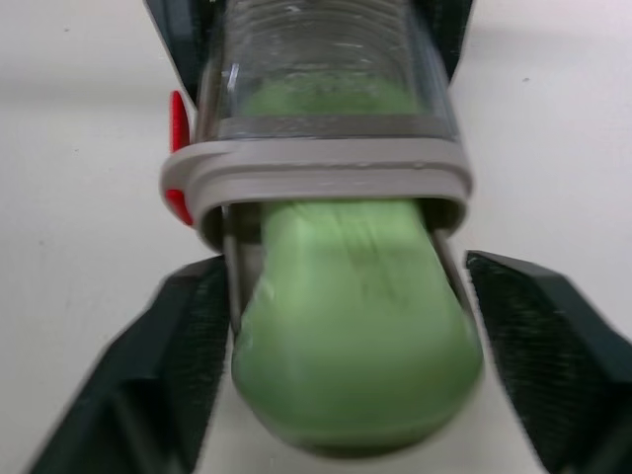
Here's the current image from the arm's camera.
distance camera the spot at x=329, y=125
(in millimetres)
86 millimeters
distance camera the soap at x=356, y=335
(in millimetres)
72 millimeters
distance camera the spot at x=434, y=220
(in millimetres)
96 millimeters
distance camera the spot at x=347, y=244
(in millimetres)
79 millimeters
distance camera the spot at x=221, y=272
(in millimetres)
89 millimeters
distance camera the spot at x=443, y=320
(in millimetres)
76 millimeters
